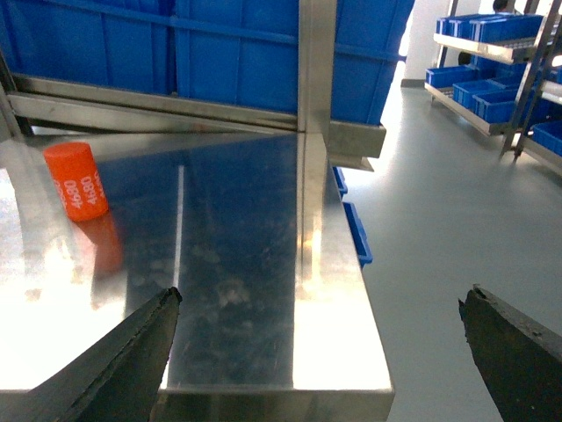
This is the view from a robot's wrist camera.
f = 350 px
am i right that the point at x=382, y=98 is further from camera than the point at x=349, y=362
yep

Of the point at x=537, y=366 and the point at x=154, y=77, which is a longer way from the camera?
the point at x=154, y=77

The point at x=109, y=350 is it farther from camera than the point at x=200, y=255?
nope

